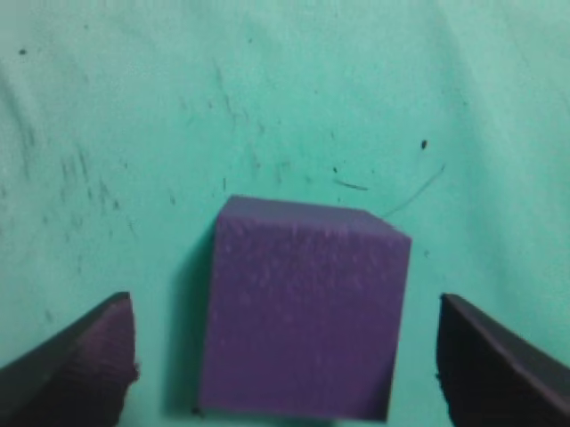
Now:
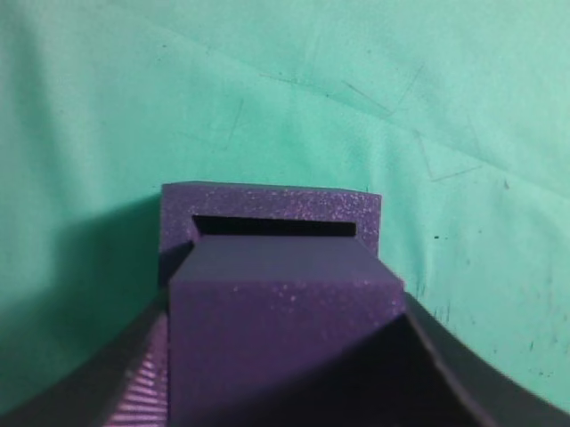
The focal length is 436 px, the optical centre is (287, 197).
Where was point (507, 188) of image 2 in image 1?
out of view
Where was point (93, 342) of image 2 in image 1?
out of view
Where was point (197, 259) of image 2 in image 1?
moved
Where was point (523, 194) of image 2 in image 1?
out of view
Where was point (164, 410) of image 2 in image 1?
on the gripper
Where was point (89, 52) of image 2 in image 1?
out of view
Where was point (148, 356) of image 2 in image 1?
on the gripper
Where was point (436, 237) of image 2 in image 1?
[27, 53]
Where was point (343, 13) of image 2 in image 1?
out of view
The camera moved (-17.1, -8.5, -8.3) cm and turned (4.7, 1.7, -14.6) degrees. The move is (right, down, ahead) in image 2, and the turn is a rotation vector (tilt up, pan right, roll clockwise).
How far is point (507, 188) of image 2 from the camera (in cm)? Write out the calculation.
Match in image 1: out of view, so can't triangulate
Depth by eye ~ 25.0 cm
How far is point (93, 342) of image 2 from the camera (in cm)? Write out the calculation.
Match in image 1: out of view, so can't triangulate
Depth by eye ~ 23.7 cm
